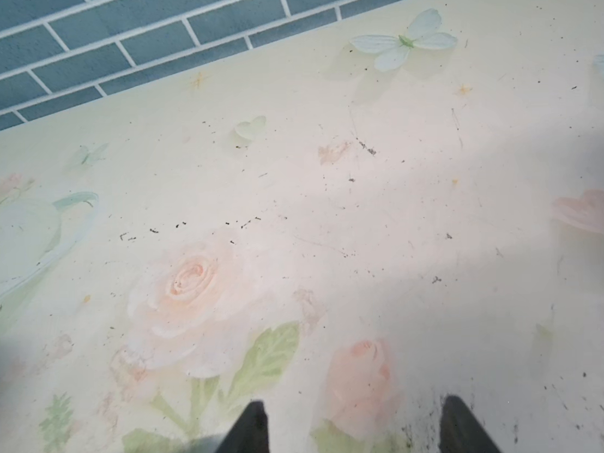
### I need the actual distance from pixel (401,103) to pixel (361,356), not the on-screen one.
0.223 metres

### Pixel (326,23) nearer to the lens than pixel (510,14)? Return a boolean.
false

### How far is pixel (92,296) from where the picture was taken?
0.323 metres

### Let me know the depth of pixel (248,295).
0.275 metres

### Can you measure pixel (130,306) to pixel (510,14)?
0.453 metres

### Tell me the distance from the viewpoint to pixel (130,306).
0.305 metres

### Which one's nearer, pixel (361,356) or pixel (401,103)?
pixel (361,356)

